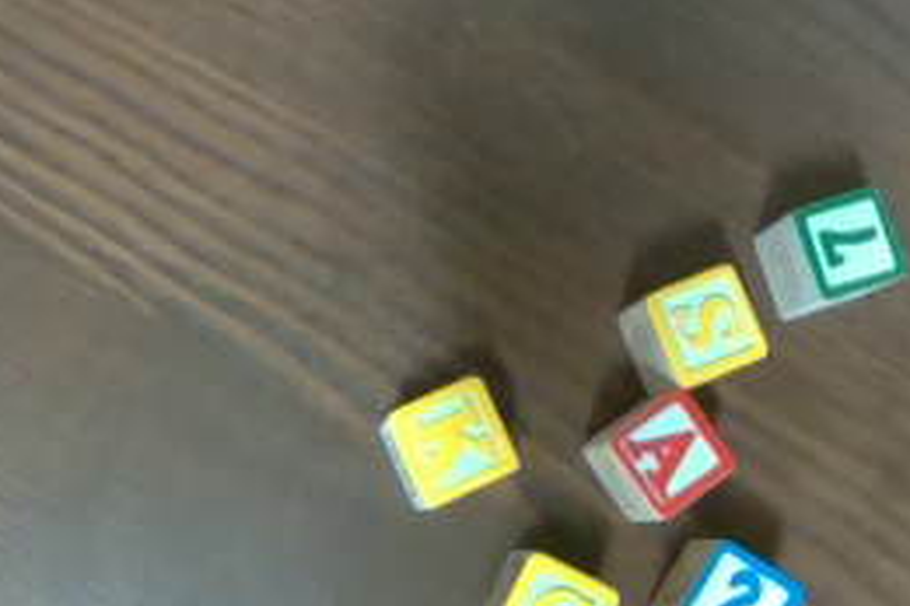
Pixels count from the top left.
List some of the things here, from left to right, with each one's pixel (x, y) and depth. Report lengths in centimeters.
yellow letter block: [446, 446], 32.9 cm
plain wooden block: [663, 457], 33.3 cm
plain wooden block: [698, 331], 33.8 cm
plain wooden block: [838, 250], 34.4 cm

